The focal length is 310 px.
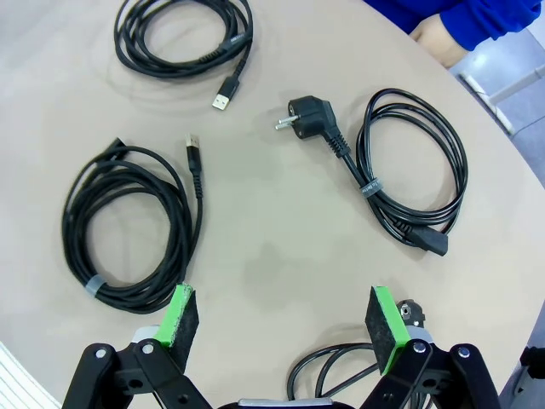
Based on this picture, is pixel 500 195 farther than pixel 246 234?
Yes

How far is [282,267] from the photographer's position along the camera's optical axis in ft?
0.89

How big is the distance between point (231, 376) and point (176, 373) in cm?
20.1

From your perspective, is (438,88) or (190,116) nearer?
(190,116)

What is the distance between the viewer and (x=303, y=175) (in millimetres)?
284

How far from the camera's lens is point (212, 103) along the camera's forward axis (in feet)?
0.92

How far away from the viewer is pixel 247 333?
0.26m

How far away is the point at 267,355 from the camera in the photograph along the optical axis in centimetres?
25.9

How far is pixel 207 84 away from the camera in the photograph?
0.924 ft

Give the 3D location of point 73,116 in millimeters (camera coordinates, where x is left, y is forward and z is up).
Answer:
(204, 257, 98)

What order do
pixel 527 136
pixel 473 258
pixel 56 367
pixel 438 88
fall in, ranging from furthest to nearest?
pixel 527 136
pixel 438 88
pixel 473 258
pixel 56 367

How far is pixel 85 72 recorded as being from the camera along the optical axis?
264 mm

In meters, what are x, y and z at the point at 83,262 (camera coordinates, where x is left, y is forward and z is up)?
(0.166, 0.231, -0.043)

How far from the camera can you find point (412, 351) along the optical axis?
3.36 inches

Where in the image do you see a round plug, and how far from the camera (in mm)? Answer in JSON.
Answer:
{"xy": [312, 117], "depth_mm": 261}

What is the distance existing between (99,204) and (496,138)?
18.86 inches

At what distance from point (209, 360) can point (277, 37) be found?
1.090 ft

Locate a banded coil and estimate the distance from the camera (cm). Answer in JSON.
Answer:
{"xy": [129, 231], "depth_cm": 25.4}

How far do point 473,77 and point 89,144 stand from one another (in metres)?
1.94
